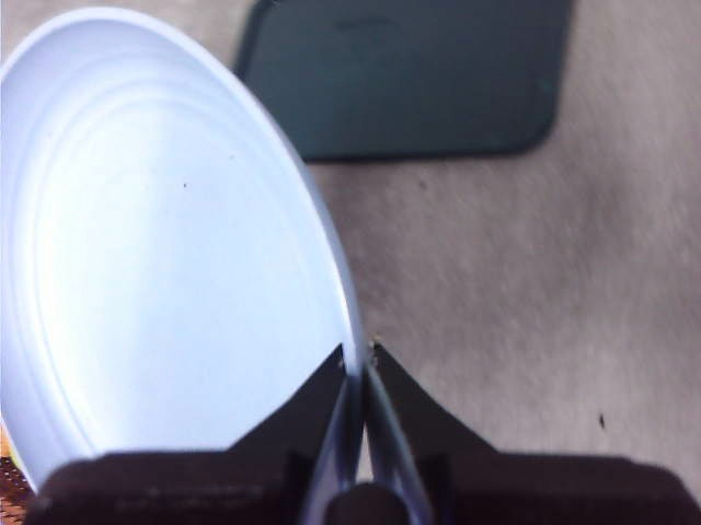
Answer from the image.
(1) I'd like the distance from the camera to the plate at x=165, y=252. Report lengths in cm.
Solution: Approximately 18.0 cm.
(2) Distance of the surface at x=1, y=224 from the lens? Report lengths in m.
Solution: Approximately 0.205 m.
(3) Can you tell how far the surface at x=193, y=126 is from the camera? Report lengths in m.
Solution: Approximately 0.155 m.
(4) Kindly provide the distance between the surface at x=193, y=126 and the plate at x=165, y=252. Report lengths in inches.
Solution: Approximately 2.0 in.
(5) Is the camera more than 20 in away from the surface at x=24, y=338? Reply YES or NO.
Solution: NO.
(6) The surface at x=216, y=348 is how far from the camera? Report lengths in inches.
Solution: Approximately 7.0 in.
